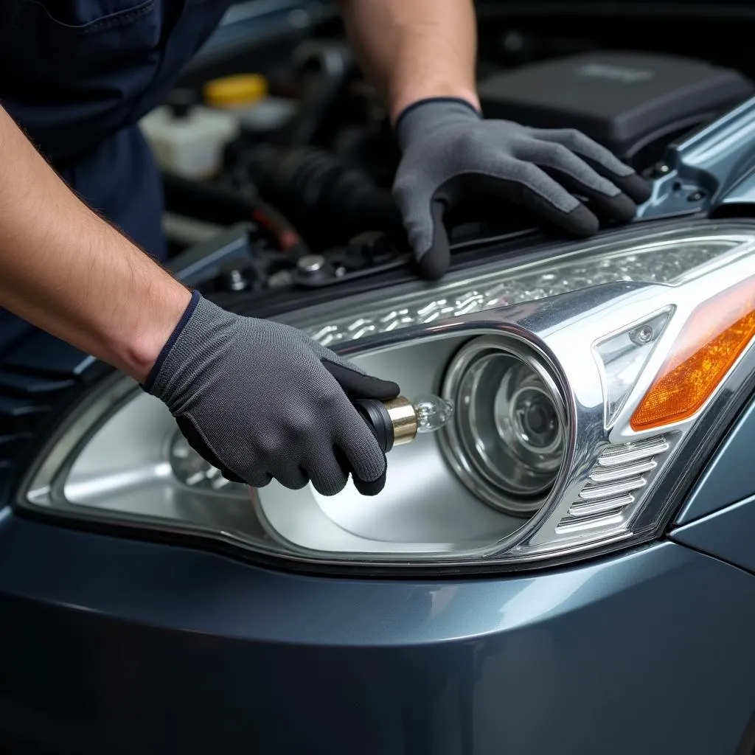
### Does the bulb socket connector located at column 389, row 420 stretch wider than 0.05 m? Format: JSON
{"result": false}

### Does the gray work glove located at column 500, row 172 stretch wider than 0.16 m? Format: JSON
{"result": false}

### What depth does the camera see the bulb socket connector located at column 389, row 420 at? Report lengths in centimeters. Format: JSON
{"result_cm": 93}

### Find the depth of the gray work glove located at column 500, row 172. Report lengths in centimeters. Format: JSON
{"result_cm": 107}

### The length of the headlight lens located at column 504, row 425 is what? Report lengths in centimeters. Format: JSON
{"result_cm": 12}

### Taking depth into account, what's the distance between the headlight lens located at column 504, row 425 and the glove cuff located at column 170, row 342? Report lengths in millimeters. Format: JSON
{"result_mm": 235}

